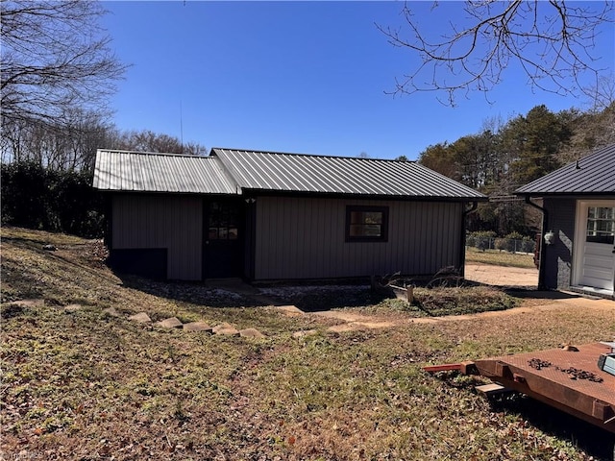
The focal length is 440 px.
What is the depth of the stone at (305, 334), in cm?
646.5
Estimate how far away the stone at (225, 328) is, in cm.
637.1
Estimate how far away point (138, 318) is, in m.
6.252
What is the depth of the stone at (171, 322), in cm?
629.3
